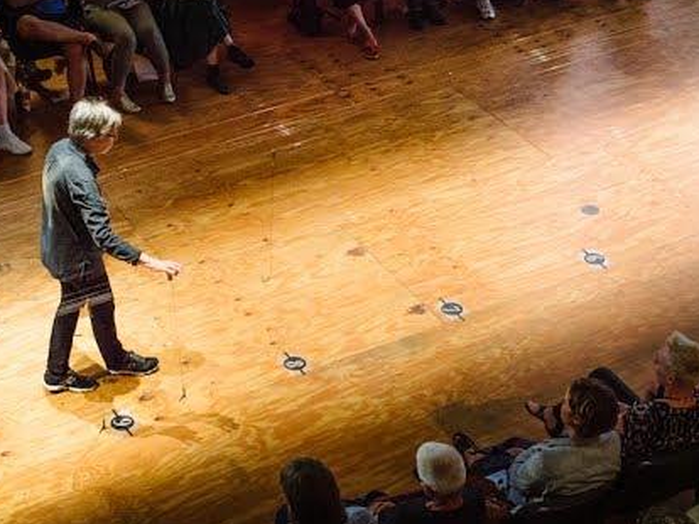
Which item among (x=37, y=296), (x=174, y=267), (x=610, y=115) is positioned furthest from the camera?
(x=610, y=115)

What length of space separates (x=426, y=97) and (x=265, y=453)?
2945 millimetres

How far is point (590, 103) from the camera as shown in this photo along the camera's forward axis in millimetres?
7828

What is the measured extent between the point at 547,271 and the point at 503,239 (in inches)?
11.7

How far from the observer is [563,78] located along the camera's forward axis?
8.08 metres

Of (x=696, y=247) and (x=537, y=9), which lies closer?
(x=696, y=247)

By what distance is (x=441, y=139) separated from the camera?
24.7 ft

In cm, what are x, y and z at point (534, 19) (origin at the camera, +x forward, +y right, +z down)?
(876, 110, -145)

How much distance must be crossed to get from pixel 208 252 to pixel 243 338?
2.18 ft

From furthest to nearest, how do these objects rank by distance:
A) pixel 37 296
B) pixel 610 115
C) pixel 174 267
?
pixel 610 115 → pixel 37 296 → pixel 174 267

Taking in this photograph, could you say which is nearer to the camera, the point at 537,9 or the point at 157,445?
the point at 157,445

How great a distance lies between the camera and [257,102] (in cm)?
786

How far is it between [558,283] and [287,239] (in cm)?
125

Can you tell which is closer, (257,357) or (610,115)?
(257,357)

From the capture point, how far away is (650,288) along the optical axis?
647 centimetres

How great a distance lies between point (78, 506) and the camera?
532 cm

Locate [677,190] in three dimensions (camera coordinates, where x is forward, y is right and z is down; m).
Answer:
(7.11, 1.57, -0.35)

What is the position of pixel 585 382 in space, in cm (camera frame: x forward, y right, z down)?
(473, 75, 38)

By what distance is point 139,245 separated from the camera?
22.0 ft

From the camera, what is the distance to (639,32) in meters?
8.57

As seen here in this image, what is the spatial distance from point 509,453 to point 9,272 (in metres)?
2.60

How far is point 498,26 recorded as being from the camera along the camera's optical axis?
28.5 feet

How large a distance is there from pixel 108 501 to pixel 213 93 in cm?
318
